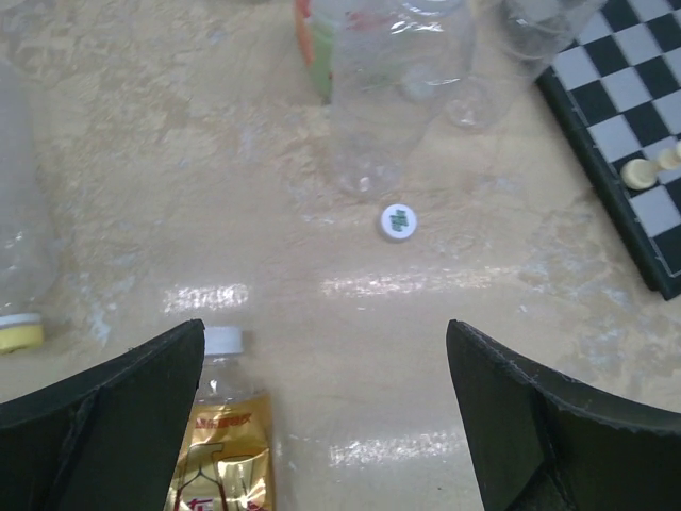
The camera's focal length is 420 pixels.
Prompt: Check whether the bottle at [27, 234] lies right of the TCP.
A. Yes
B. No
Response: B

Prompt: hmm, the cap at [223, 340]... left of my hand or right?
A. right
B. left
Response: B

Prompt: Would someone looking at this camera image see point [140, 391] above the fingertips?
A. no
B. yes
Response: A

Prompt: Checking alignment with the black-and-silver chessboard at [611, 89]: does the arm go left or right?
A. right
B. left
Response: A

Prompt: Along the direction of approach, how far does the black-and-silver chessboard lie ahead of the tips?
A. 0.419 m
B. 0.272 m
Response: B

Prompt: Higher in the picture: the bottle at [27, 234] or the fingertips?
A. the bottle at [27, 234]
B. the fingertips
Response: A

